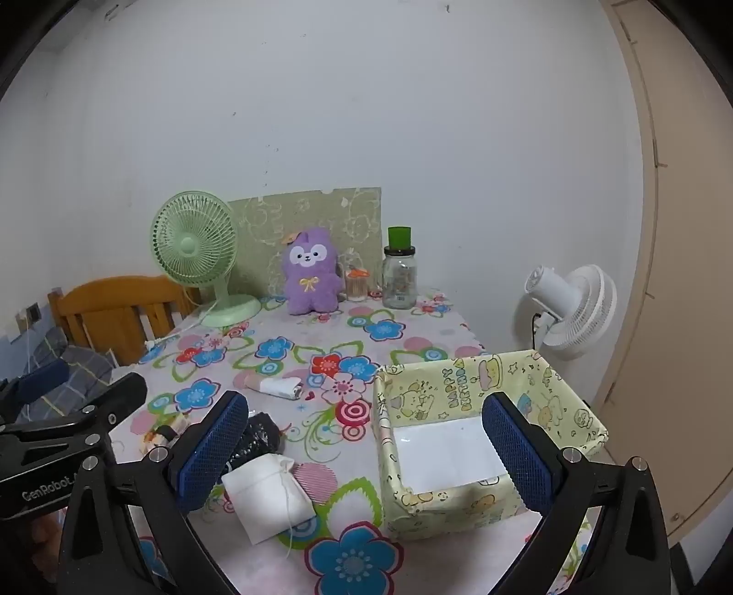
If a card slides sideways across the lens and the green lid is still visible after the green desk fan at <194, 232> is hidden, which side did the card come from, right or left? Left.
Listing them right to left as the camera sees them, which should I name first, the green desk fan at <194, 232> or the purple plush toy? The purple plush toy.
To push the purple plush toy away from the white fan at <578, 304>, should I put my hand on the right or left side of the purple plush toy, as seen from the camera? Right.
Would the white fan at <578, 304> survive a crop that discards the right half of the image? No.
